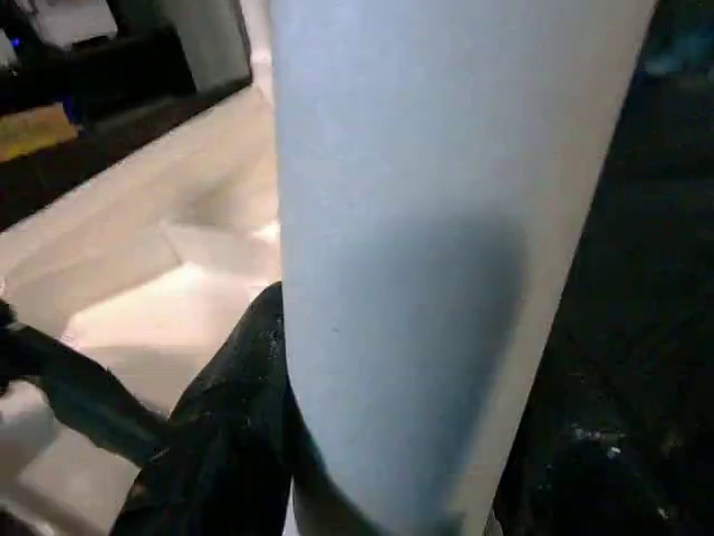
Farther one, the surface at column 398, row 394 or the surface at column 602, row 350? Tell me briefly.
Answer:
That would be the surface at column 602, row 350.
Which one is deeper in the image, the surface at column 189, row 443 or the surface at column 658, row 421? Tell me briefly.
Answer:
The surface at column 658, row 421.
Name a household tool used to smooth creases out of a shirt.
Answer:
An iron
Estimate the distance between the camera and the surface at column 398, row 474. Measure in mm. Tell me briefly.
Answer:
68 millimetres, roughly.
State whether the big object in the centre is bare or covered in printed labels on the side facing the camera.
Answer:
The side facing the camera is bare.
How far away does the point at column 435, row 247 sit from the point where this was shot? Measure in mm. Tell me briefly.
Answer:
Maybe 51 millimetres.
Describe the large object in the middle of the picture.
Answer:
A smooth, pale tapered cylinder
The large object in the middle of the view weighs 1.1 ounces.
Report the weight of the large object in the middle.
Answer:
1.1 ounces
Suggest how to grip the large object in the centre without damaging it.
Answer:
Hold its sides gently, without squeezing hard
